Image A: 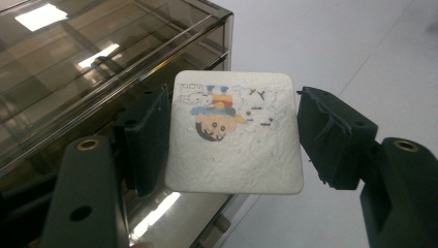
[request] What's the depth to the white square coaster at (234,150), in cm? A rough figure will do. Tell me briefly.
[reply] That's 9cm.
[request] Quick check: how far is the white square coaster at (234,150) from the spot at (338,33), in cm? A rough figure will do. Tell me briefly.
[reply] 30cm
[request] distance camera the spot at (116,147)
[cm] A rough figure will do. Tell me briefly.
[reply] It's 7cm away.
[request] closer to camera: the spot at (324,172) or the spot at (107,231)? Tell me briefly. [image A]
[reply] Looks like the spot at (107,231).
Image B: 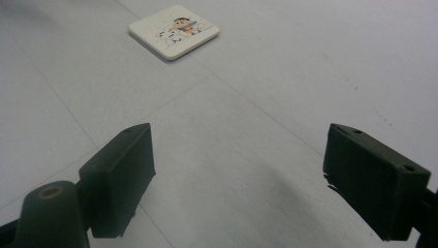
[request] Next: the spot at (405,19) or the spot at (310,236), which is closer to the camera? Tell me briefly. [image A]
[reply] The spot at (310,236) is closer.
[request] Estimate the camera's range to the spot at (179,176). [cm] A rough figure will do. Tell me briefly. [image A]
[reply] Depth: 8cm.
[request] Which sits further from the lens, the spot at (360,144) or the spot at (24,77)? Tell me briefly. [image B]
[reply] The spot at (24,77), by depth.
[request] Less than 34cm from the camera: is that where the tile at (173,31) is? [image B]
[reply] Yes.
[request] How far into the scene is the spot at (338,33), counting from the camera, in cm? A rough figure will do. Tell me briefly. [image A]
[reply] The depth is 31cm.
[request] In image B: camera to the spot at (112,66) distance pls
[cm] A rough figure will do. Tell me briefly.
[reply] Around 17cm.
